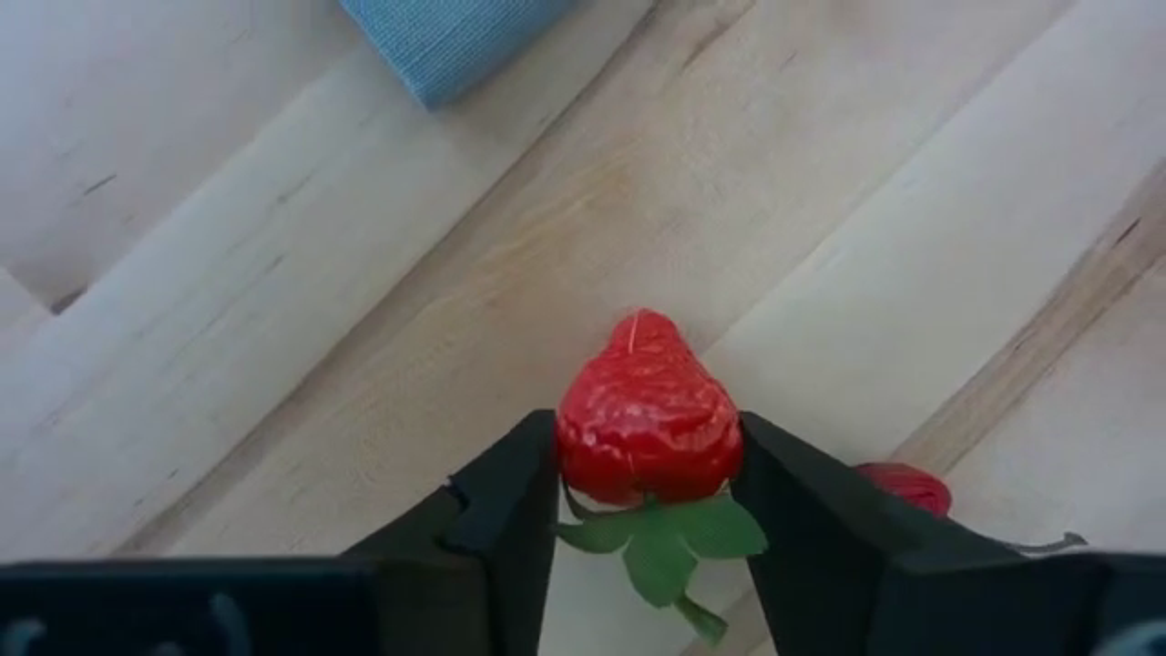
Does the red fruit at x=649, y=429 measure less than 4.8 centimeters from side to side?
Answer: Yes
